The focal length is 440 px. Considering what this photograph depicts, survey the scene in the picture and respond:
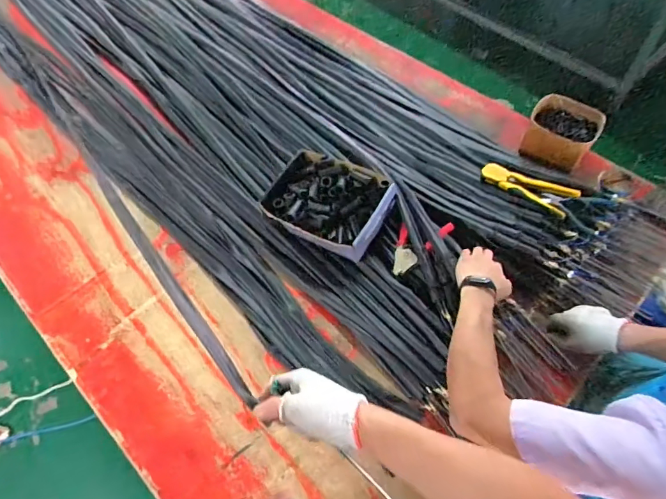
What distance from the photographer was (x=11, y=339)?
1800mm

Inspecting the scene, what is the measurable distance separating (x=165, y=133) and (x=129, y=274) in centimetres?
43.4

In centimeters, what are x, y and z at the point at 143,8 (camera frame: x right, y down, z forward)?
(-63.2, -80.5, 151.9)

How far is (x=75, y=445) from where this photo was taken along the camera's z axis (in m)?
1.508

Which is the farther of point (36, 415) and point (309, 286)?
point (36, 415)

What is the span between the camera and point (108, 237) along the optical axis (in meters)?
1.072

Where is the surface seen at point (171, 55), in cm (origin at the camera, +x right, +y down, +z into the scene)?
(-50.0, -60.1, 139.9)

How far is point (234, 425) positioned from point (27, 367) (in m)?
1.338

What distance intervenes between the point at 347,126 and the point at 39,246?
804mm

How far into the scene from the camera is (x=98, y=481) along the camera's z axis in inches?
57.31

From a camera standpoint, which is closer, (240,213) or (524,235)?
(524,235)

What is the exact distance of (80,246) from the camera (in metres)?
1.062

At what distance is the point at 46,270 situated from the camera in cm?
103.6

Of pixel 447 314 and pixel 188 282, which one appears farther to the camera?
pixel 188 282

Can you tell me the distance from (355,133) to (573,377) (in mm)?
728

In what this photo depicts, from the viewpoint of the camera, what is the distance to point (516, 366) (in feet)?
2.545

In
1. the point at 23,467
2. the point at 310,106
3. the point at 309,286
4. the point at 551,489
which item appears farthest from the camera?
the point at 23,467

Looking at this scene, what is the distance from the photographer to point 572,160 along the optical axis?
1.000 m

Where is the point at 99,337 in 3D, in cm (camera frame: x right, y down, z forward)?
(-49.4, 18.8, 93.4)

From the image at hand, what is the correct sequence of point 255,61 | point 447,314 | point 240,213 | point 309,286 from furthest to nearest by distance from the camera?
point 255,61
point 240,213
point 309,286
point 447,314

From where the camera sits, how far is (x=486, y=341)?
0.681 m

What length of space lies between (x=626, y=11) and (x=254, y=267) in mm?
2472

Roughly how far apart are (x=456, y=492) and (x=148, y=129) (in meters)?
1.182
